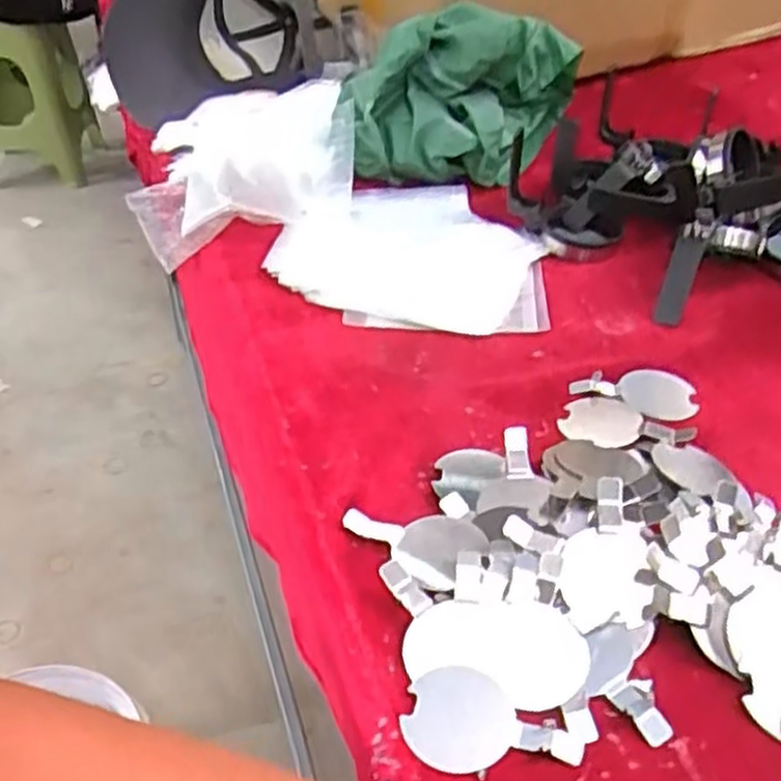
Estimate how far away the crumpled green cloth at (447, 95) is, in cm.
78.0
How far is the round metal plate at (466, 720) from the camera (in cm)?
39.7
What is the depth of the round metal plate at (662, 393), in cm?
56.8
